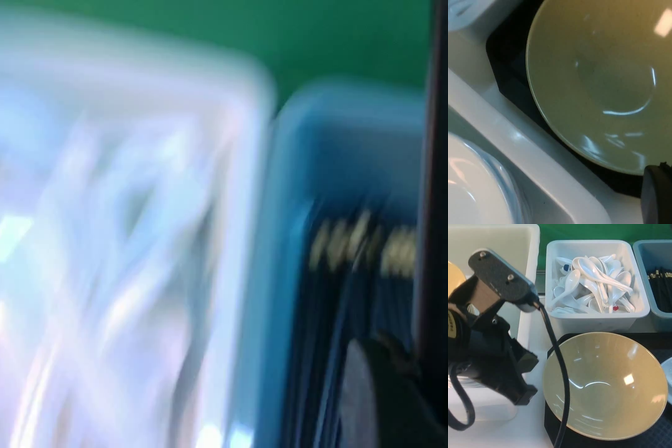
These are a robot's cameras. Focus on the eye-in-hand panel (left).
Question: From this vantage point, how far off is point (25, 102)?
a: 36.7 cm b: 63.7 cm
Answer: a

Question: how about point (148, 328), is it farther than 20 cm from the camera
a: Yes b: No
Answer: a

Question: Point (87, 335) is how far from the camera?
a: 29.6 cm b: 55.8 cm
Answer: a

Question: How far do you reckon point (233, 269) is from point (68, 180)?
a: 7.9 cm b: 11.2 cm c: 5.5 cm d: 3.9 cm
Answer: b

